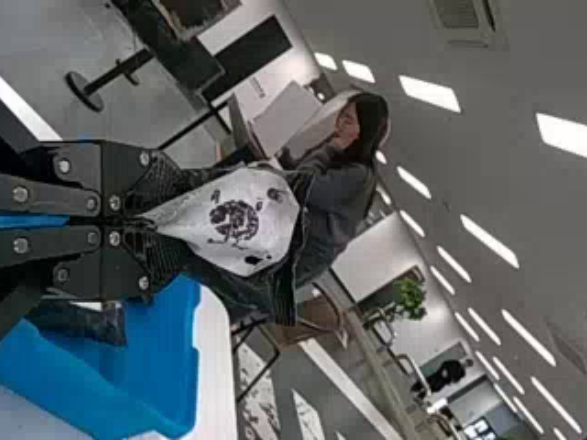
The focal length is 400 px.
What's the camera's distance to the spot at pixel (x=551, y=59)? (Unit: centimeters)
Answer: 249.9 centimeters or so.
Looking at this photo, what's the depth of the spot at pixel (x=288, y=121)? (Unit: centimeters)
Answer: Close to 131.0 centimeters.
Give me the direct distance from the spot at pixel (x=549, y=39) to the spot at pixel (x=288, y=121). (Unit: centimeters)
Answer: I'd say 215.2 centimeters.
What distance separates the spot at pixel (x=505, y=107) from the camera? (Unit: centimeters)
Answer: Somewhere near 323.9 centimeters.
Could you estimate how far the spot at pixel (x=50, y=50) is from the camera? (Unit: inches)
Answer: Somewhere near 113.1 inches.
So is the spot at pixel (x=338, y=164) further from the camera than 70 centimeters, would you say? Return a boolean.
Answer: True
